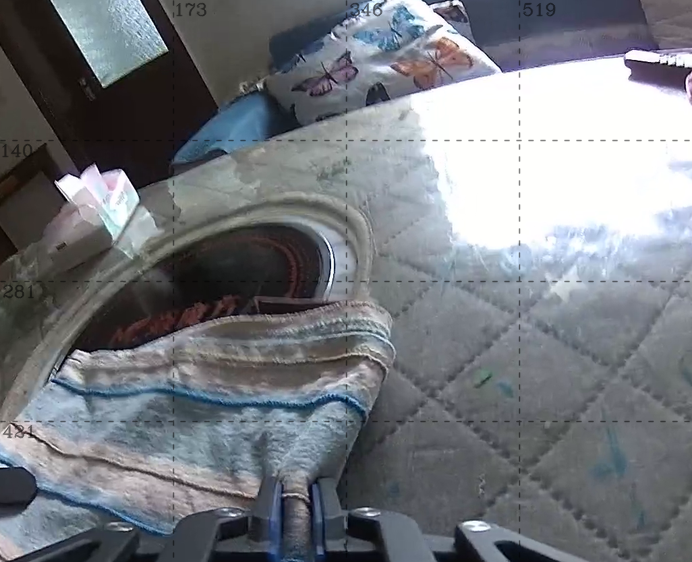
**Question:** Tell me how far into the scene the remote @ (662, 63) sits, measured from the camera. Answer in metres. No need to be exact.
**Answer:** 0.39 m

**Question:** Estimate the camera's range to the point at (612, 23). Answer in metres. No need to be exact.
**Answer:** 1.44 m

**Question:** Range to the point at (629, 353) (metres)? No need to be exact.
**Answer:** 0.18 m

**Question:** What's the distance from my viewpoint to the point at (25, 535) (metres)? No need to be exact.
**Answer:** 0.16 m

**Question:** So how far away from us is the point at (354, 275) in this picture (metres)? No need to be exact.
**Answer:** 0.29 m

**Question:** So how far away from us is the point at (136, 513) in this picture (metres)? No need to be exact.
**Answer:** 0.16 m

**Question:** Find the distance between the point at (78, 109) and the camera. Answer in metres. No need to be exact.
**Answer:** 2.27 m

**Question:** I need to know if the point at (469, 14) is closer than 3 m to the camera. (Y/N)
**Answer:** Y

